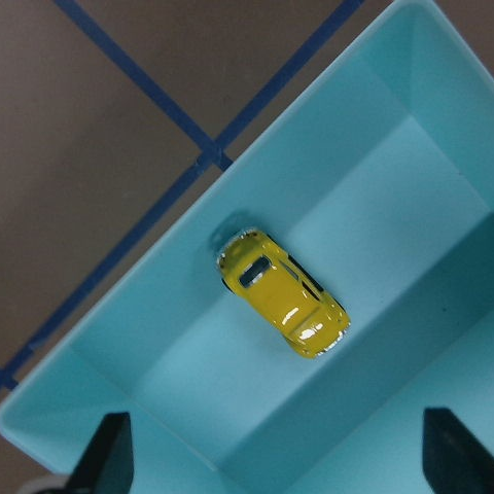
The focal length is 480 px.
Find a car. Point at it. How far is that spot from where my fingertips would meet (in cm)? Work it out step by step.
Where the fingertips would meet: pixel (275, 422), depth ≈ 16.0 cm
Car: pixel (258, 270), depth ≈ 31.8 cm
Ahead = object depth - fingertip depth = 31.8 - 16.0 = 15.8 cm
Right of the fingertips ≈ 0.0 cm
Down from the fingertips ≈ -4.2 cm
Straight-line distance = √(ahead² + right² + down²) = √(15.8² + 0.0² + (-4.2)²) = 16.3 cm
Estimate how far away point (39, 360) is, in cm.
36.9
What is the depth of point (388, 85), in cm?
32.2
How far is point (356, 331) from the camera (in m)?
0.369
